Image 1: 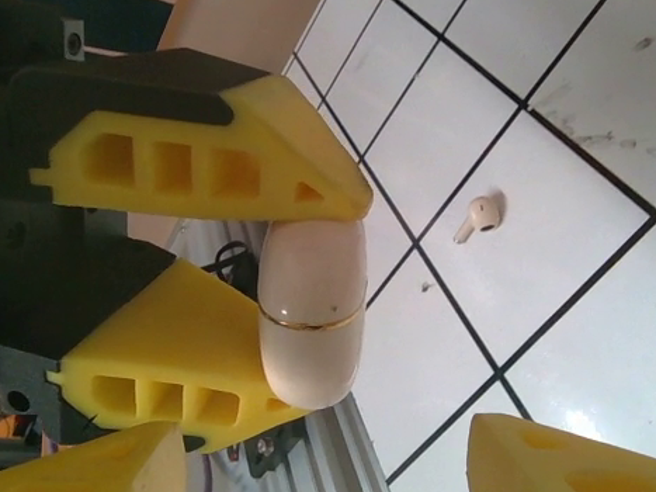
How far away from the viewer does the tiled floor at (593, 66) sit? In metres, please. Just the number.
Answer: 0.267
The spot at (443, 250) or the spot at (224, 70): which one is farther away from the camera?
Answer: spot at (443, 250)
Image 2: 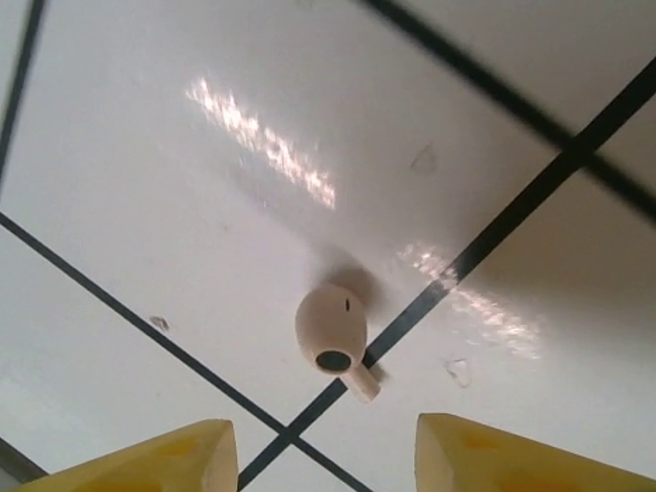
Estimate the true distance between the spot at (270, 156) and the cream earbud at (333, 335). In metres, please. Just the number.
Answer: 0.037
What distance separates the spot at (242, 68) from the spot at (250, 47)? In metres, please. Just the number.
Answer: 0.004
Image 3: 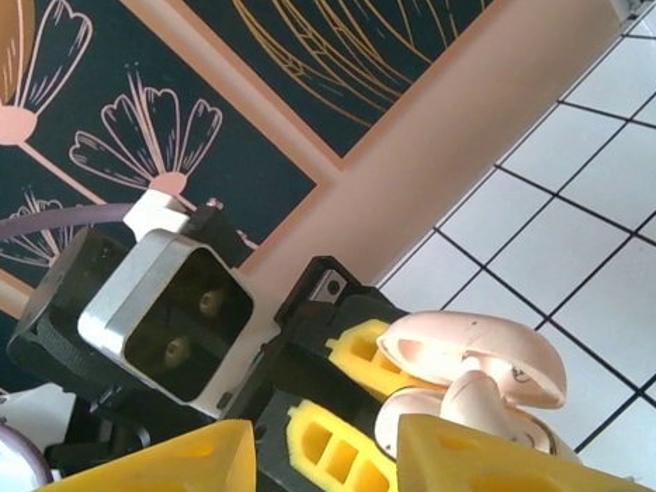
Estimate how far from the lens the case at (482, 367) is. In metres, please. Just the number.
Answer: 0.143
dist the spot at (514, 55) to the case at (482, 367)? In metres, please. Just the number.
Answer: 0.634
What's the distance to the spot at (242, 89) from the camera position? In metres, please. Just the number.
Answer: 0.605
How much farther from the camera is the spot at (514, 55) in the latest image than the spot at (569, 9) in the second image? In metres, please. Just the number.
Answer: 0.604
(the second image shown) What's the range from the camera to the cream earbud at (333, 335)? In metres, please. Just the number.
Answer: 0.108
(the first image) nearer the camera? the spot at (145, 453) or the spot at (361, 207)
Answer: spot at (145, 453)
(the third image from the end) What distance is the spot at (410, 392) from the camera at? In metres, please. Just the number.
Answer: 0.317
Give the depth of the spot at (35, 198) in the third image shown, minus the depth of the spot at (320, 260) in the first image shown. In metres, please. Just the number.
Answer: 0.477
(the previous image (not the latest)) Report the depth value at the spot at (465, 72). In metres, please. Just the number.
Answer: 0.091
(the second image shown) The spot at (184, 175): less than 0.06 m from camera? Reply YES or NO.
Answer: NO.
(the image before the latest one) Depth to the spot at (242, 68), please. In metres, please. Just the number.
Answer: 0.103
